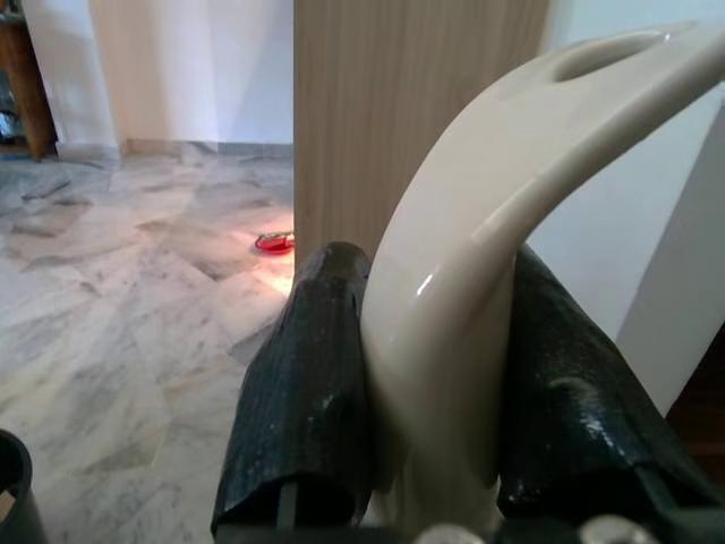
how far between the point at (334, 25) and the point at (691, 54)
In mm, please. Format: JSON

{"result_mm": 849}

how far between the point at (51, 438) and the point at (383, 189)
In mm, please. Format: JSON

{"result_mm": 897}

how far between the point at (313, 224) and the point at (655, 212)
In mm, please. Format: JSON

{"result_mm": 628}

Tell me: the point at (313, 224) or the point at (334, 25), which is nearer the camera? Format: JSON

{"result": "point at (334, 25)"}

